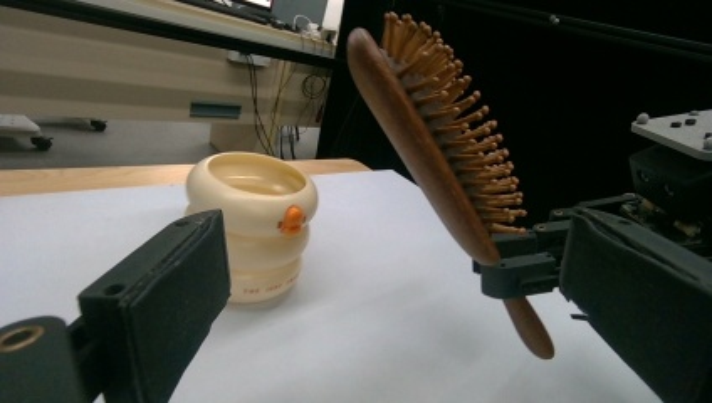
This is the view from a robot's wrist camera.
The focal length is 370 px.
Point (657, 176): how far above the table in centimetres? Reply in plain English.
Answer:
Measured up from the table, point (657, 176) is at 19.2 cm.
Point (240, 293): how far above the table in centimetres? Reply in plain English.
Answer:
Point (240, 293) is 1.7 cm above the table.
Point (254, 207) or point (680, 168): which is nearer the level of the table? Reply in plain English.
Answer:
The one that's lower is point (254, 207).
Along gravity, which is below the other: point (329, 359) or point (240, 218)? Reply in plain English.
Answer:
The one that's lower is point (329, 359).
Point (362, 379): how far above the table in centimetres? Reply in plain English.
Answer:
Measured up from the table, point (362, 379) is at 0.0 cm.
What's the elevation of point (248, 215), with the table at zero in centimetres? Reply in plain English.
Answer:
Point (248, 215) is 8.6 cm above the table.
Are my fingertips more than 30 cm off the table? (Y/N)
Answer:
N
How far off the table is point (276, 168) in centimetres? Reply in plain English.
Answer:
Measured up from the table, point (276, 168) is at 9.4 cm.
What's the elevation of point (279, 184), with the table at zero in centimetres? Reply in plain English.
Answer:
Point (279, 184) is 8.3 cm above the table.
